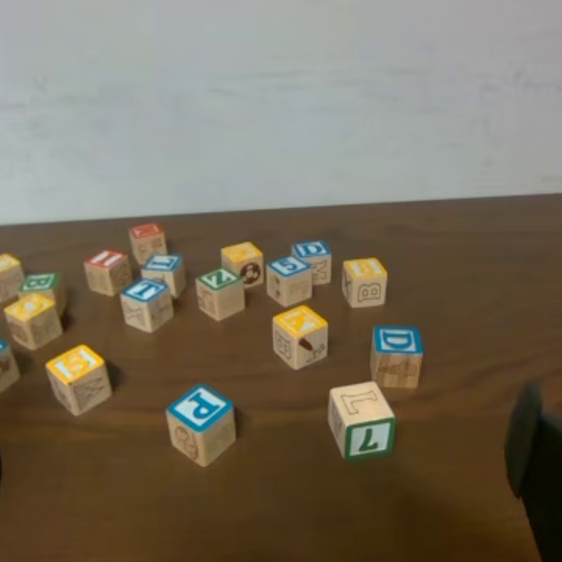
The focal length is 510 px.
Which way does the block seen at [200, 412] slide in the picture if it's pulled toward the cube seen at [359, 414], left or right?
Right
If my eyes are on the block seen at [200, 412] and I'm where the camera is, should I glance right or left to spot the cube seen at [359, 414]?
Right
